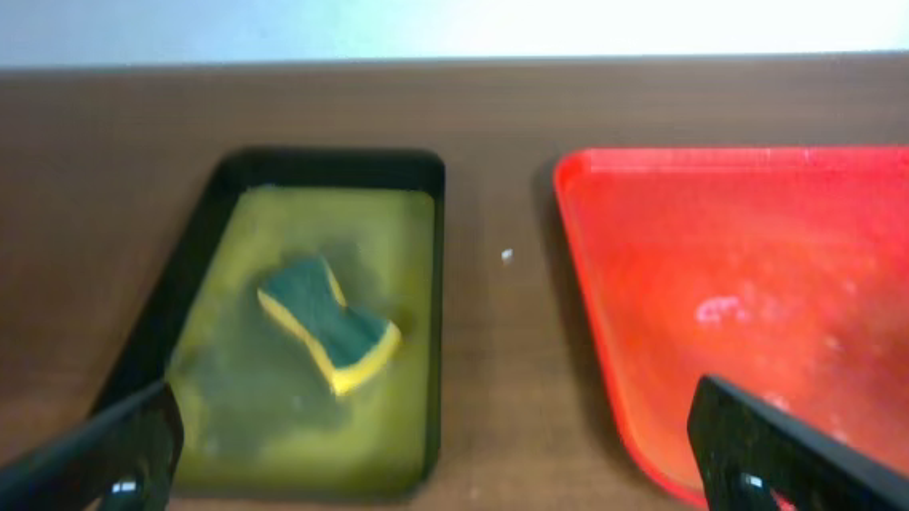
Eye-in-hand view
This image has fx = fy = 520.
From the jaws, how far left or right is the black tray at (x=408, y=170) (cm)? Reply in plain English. Seen from the wrist camera, the black tray at (x=408, y=170) is offset from the fingertips by 2.6 centimetres to the left.
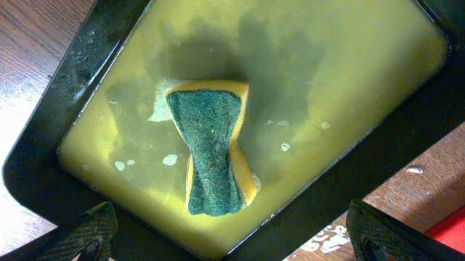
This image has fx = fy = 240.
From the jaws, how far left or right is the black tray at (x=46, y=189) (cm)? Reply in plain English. Seen from the wrist camera, the black tray at (x=46, y=189) is offset from the fingertips by 13.7 centimetres to the left.
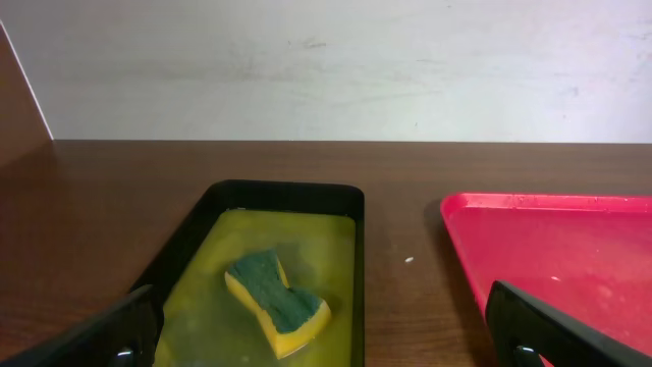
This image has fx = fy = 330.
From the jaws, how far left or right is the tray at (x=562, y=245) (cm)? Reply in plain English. Seen from the wrist camera, the tray at (x=562, y=245) is offset from the fingertips by 26.5 centimetres to the right.
